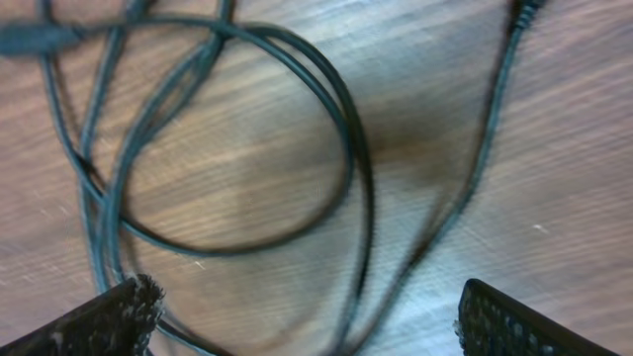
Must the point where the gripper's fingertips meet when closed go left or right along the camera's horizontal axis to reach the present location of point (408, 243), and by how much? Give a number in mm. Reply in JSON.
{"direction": "right", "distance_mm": 44}

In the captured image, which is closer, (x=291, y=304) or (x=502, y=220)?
(x=502, y=220)

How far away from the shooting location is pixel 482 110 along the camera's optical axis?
12.9 cm

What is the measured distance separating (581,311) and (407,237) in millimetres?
83

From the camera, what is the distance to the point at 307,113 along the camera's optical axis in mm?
139

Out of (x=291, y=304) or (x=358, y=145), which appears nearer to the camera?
(x=358, y=145)

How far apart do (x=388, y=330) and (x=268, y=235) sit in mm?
76

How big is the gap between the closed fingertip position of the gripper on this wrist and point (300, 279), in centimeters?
6.6

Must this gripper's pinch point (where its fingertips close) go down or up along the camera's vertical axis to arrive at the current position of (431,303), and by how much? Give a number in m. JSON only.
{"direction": "down", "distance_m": 0.025}

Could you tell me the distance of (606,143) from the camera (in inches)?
4.91

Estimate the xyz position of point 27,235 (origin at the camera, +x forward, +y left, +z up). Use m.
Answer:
(0.178, 0.161, -0.033)

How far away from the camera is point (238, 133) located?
146mm

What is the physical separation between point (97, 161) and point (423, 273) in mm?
169

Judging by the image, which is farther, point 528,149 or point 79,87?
point 79,87

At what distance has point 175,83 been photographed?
0.14 meters

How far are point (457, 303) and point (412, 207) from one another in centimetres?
5.2

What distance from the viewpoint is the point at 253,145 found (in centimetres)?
14.6

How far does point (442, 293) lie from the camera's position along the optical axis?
14.9 centimetres

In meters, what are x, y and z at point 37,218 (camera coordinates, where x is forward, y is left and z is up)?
(0.174, 0.152, -0.023)

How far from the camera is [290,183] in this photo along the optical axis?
0.15 m

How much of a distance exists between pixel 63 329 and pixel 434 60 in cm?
13.9

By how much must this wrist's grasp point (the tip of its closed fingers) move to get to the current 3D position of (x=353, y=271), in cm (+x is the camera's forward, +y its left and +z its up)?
(5.9, -1.9, -1.1)

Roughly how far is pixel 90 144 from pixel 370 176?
0.14 metres

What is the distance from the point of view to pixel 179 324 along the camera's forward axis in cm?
17.7

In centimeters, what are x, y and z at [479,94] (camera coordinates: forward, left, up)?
(12.7, -6.6, 3.3)
